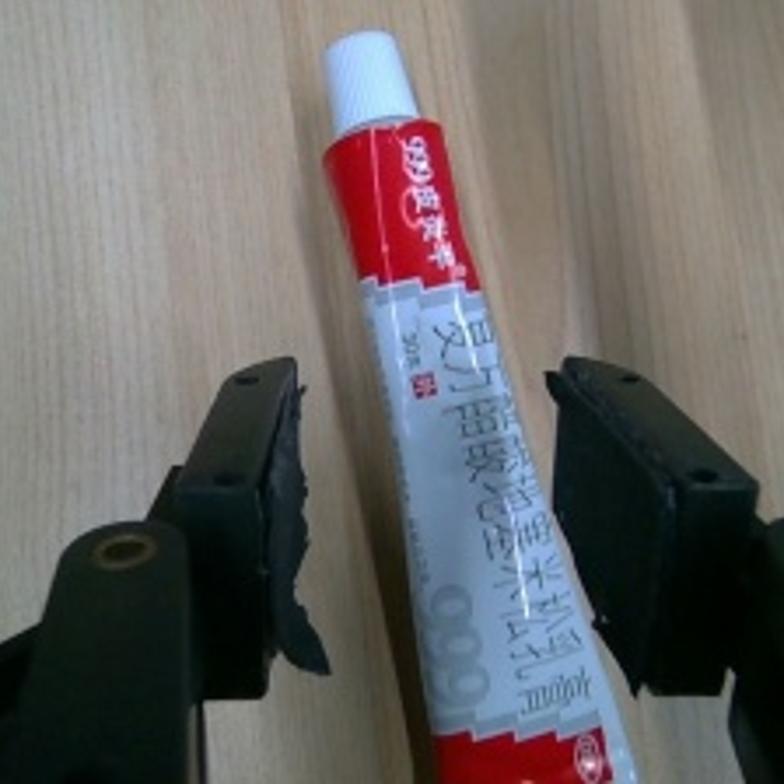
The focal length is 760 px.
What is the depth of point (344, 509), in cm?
13.4
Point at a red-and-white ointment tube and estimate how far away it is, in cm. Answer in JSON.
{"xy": [523, 715], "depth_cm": 12.1}
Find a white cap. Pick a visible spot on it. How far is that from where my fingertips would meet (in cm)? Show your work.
Where the fingertips would meet: at (426, 408), depth ≈ 11.2 cm
White cap: at (369, 89), depth ≈ 12.5 cm
Forward = object depth - fingertip depth = 12.5 - 11.2 = 1.3 cm
Right of the fingertips ≈ -0.8 cm
Down from the fingertips ≈ -5.2 cm
Distance = sqrt(forward^2 + right^2 + down^2) = sqrt(1.3^2 + (-0.8)^2 + (-5.2)^2) = 5.4 cm
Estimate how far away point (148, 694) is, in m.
0.052
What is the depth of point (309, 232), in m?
0.141
